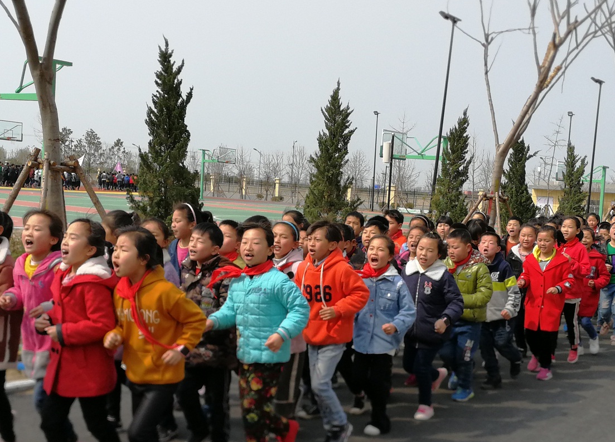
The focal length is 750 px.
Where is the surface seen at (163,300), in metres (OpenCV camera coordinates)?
(-0.81, 0.45, 4.17)

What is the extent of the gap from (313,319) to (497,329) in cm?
317

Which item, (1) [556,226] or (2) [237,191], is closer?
(1) [556,226]

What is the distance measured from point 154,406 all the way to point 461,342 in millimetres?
3744

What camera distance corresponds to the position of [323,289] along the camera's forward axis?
5423mm

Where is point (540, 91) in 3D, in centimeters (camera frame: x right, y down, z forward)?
(484, -270, 1576)

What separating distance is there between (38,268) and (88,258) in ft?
1.08

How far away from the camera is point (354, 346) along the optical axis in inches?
233

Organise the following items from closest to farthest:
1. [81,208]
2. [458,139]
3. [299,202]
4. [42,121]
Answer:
[42,121] → [458,139] → [81,208] → [299,202]

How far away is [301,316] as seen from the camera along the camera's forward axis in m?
4.68

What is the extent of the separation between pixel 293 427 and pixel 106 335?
1545 millimetres

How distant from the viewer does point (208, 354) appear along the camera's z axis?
5000 mm

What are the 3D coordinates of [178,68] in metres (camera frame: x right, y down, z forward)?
(-2.28, -2.70, 13.10)

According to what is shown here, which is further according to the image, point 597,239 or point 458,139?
point 458,139

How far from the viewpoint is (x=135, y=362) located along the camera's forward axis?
4207 mm

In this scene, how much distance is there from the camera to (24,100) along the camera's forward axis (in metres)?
15.6

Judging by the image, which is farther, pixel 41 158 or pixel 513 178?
pixel 513 178

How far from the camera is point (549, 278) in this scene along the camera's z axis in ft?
27.4

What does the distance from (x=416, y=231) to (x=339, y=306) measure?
3.23 metres

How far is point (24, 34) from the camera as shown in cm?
752

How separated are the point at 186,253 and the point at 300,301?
2.03m

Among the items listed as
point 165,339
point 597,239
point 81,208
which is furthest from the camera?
point 81,208

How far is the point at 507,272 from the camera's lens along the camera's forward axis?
7764 mm
